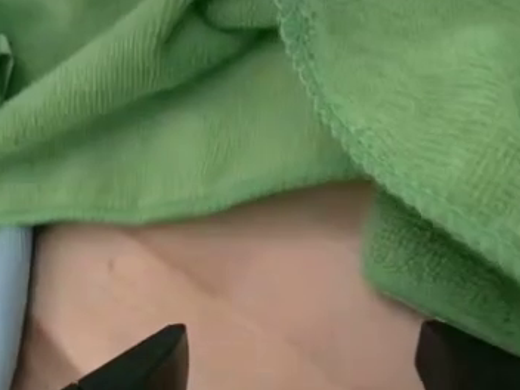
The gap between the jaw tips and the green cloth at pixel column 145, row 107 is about 9.7cm.
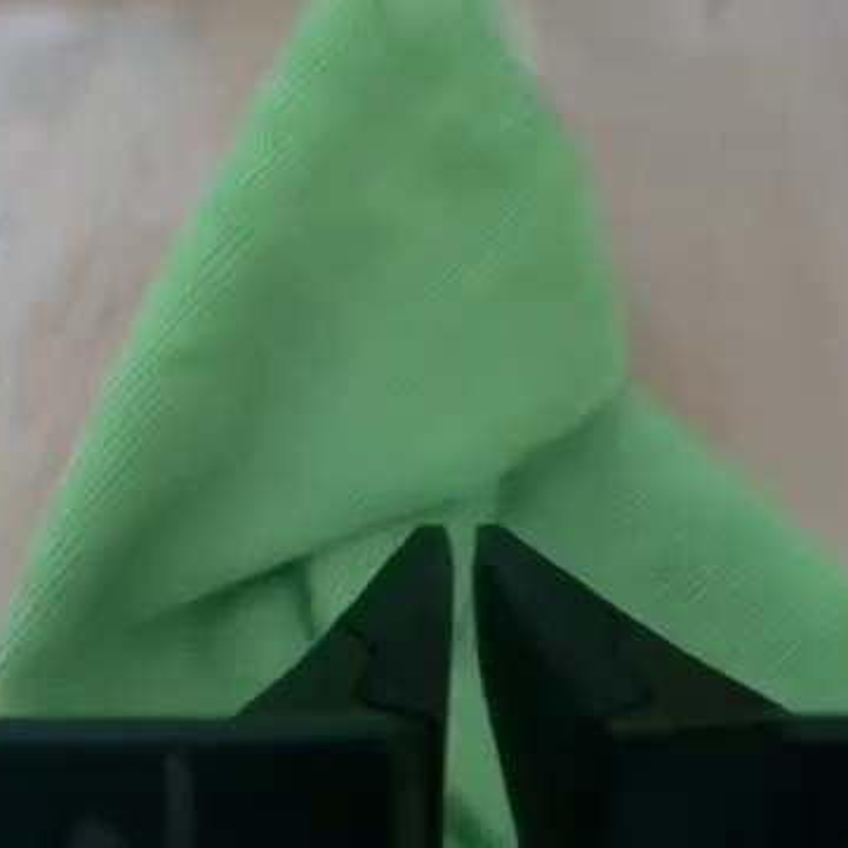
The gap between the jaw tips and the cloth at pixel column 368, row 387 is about 5.4cm.
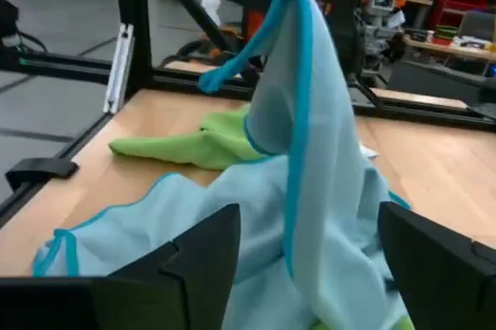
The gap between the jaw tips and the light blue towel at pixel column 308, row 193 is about 0.8cm.
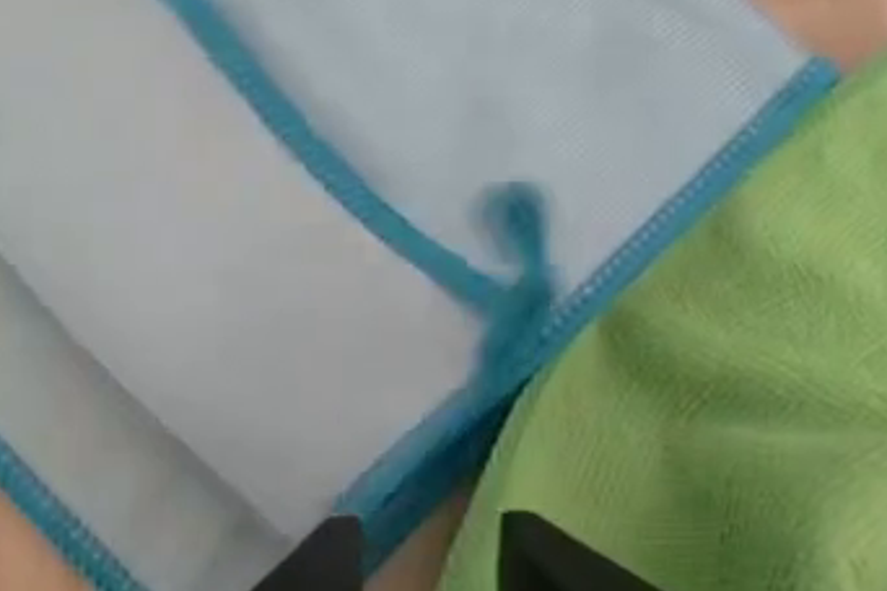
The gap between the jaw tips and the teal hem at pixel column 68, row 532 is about 6.9cm.
